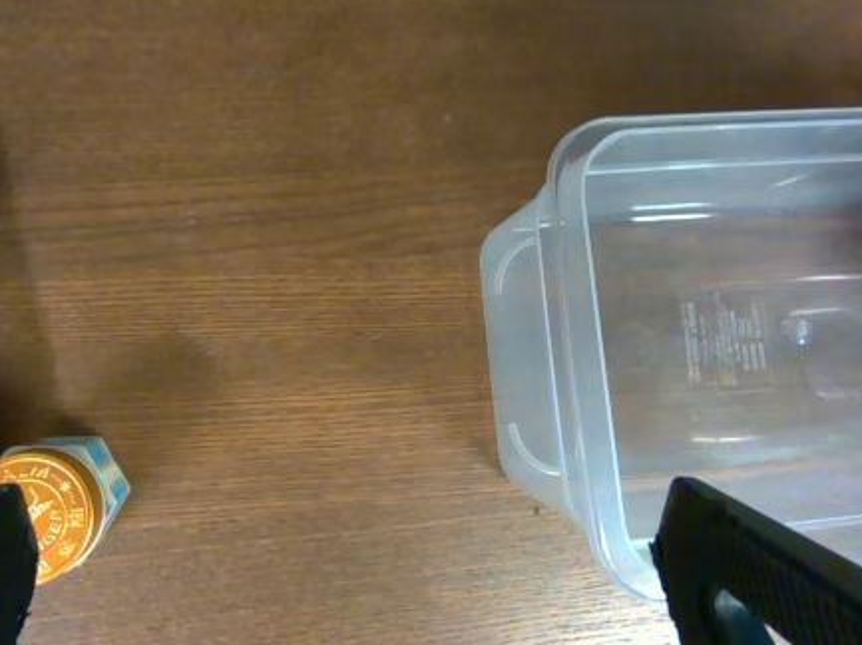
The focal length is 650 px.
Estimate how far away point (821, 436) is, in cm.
28.9
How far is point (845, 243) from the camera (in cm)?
30.4
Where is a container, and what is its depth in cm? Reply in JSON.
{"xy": [64, 472], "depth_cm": 18.9}
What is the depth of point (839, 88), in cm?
31.6
